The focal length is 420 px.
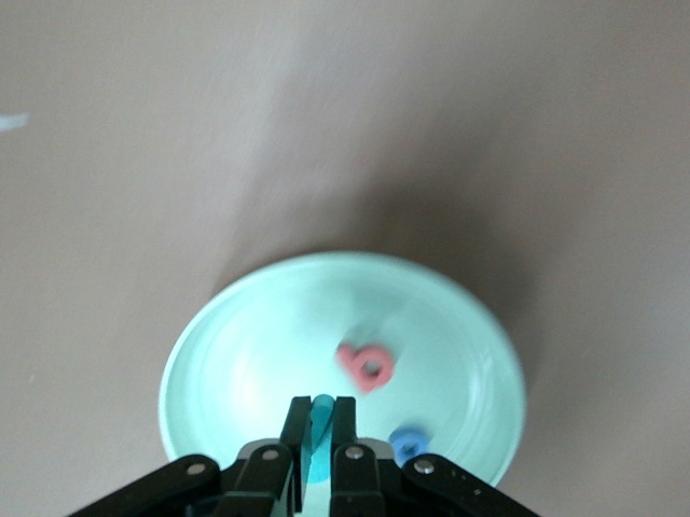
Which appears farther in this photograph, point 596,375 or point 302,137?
point 596,375

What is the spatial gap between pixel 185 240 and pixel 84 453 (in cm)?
16.0

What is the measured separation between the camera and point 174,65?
7.69 inches

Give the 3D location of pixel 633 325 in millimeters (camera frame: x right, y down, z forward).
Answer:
(164, 36, 238)

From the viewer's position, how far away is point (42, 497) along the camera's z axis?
0.888 ft

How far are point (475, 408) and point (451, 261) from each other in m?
0.09

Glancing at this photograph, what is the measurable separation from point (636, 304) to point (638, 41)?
0.14 m

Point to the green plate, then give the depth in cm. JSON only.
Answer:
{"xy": [206, 357], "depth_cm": 23.2}

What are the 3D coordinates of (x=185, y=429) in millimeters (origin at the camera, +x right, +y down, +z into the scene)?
(-93, 95, 237)

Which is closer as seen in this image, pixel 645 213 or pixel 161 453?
pixel 645 213

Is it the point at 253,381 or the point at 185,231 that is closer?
the point at 185,231

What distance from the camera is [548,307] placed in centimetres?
23.4

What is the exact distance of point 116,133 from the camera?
0.670ft

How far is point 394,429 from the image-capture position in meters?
0.25

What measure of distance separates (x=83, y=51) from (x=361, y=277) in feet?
0.56

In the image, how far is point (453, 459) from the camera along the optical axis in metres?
0.26

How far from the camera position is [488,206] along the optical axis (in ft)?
0.71

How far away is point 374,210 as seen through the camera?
21.7cm
